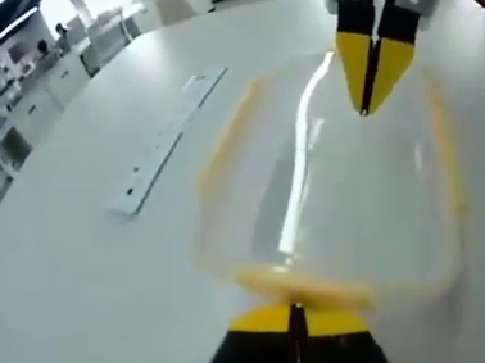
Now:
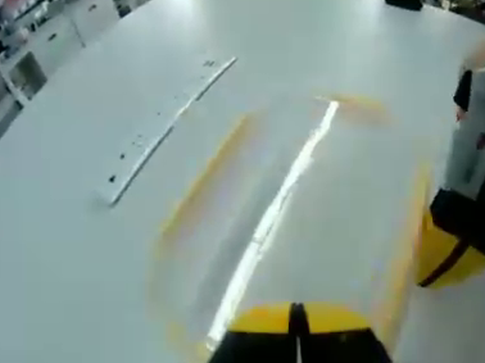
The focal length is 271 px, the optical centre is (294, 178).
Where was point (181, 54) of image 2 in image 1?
[171, 78]
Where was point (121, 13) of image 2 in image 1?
[91, 74]
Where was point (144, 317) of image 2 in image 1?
[191, 310]
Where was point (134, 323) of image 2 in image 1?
[180, 321]
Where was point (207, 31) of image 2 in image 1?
[189, 55]
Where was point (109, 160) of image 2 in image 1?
[123, 177]
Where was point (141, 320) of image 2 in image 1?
[189, 314]
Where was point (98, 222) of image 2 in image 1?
[122, 234]
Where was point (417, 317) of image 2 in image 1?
[471, 223]
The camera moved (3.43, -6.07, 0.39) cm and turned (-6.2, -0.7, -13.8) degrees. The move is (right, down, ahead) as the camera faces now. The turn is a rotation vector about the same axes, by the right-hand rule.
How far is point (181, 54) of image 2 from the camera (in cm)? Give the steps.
Match in image 1: (171, 78)
Lens distortion: too large to triangulate
Depth ≈ 42.1 cm
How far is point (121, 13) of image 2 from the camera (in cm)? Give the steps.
Match in image 1: (91, 74)
Lens distortion: too large to triangulate
Depth ≈ 170.3 cm
